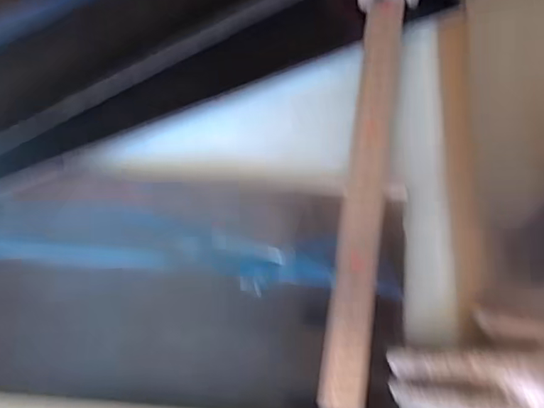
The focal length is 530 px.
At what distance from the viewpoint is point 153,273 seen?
14.93 inches

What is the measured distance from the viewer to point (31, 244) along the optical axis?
0.392 m

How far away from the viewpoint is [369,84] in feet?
1.311

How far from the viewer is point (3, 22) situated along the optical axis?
42.4cm

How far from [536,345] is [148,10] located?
0.358 metres

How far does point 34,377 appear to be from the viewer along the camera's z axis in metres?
0.373

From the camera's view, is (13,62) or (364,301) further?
(13,62)

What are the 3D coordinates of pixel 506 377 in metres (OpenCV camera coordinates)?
(0.143, 0.106, 0.319)

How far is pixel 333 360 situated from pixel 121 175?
0.200 metres

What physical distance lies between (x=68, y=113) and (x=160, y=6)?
4.16 inches

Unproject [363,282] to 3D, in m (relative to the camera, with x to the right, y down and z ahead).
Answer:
(0.064, 0.054, 0.365)

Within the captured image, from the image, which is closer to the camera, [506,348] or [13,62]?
[506,348]

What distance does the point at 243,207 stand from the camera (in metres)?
0.388

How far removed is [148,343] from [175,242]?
0.232 ft

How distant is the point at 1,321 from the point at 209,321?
148 mm

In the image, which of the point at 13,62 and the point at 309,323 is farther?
the point at 13,62

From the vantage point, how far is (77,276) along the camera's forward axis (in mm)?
385

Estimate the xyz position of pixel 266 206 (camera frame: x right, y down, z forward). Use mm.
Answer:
(-4, 2, 388)

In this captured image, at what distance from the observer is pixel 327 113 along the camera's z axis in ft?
1.307

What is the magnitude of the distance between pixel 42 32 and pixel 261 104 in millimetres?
177

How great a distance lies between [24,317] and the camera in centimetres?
38.4
